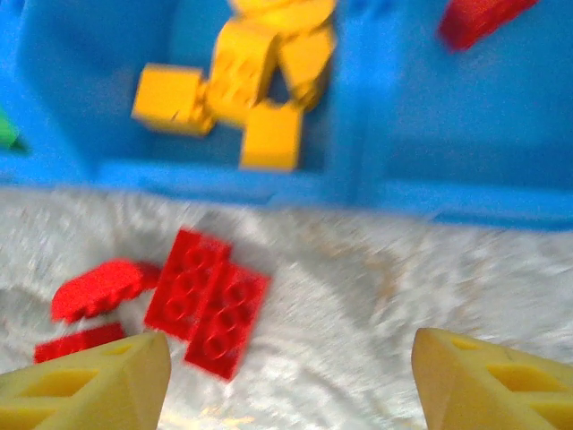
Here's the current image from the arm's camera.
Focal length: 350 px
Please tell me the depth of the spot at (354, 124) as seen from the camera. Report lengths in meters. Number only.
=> 0.137
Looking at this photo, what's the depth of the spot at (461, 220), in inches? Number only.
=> 7.6
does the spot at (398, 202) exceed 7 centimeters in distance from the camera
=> Yes
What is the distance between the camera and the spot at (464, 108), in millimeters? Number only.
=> 226
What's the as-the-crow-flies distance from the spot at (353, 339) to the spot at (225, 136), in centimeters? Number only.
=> 15.8
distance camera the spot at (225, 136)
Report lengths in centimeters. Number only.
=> 24.3
